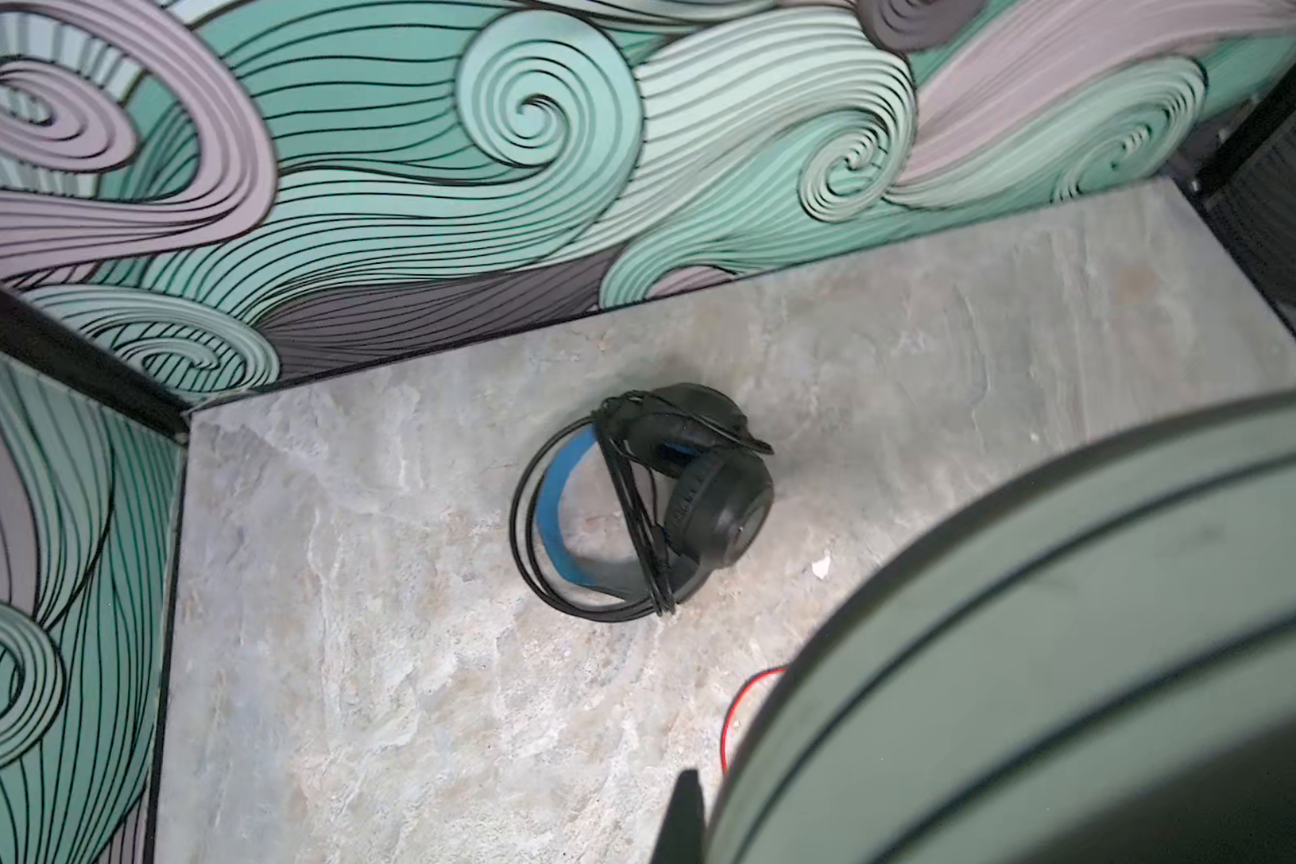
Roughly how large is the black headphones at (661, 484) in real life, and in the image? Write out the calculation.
Real size: about 23.2 cm
Opposite edges: (531, 588), (745, 418)
Size in the image = sqrt((745 - 531)^2 + (588 - 418)^2) = 273 px
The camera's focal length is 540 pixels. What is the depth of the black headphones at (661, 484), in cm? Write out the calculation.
Distance from the camera = focal length * real size / size in the image = 540 * 23.2 / 273 = 45.9 cm
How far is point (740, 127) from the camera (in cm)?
47.3
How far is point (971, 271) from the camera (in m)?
0.595
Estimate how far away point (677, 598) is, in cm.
43.4
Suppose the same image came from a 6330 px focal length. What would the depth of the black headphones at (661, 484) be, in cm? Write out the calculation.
Distance from the camera = focal length * real size / size in the image = 6330 * 23.2 / 273 = 537.9 cm
